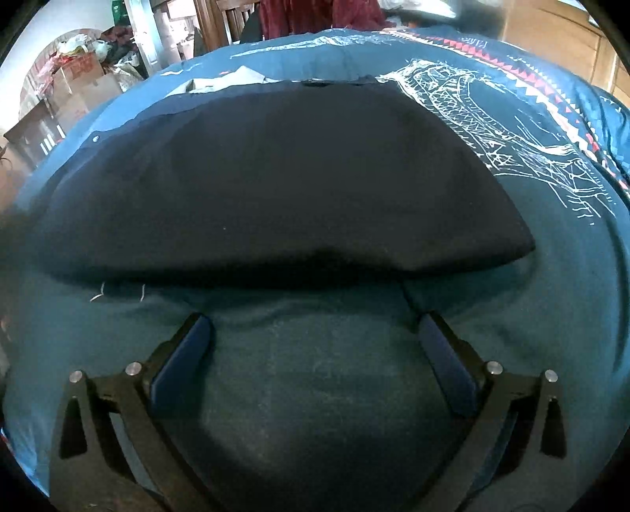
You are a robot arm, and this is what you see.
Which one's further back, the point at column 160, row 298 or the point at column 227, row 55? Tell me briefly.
The point at column 227, row 55.

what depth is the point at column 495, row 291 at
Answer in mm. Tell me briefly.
89 millimeters from the camera.

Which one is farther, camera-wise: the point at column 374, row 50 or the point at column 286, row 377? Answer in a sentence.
It would be the point at column 374, row 50.

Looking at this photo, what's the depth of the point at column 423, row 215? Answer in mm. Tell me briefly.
Around 99 millimeters.

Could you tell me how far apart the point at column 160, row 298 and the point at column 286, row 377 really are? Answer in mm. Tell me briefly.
Somewhere around 76 millimeters.

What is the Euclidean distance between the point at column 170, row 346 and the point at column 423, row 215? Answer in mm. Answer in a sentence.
That's roughly 118 millimeters.

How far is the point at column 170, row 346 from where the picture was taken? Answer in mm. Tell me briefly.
Around 74 millimeters.

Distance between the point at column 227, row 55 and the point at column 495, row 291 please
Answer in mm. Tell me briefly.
roughly 856 millimeters

